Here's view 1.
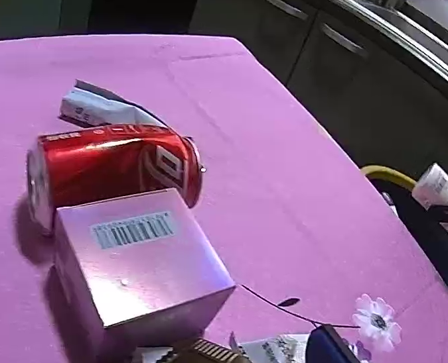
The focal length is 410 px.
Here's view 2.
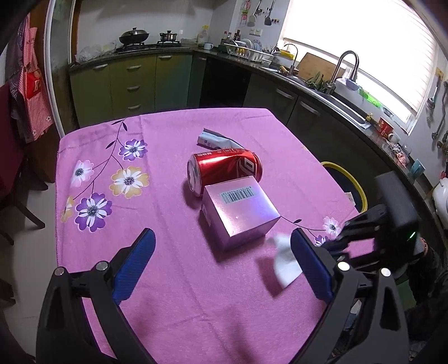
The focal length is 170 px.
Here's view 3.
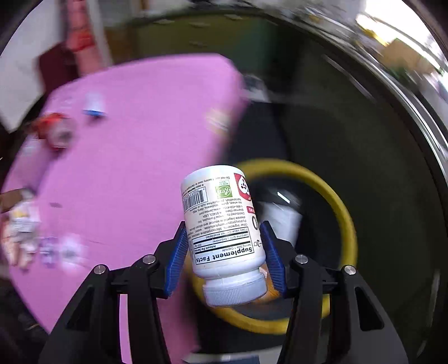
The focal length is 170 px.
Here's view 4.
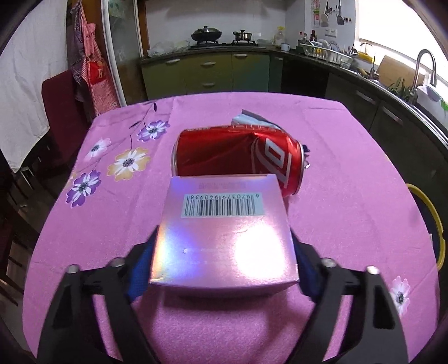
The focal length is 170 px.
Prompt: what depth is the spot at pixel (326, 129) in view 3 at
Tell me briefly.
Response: Roughly 23.1 inches.

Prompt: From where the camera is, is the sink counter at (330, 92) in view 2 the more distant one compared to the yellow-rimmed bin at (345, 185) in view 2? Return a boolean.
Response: true

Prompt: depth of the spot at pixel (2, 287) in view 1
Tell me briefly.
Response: Roughly 8.5 inches.

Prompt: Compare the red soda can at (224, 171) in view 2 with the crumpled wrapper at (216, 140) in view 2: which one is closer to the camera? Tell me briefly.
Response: The red soda can, by the look of it.

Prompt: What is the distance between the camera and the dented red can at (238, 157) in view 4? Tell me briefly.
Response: Somewhere near 5.2 inches.

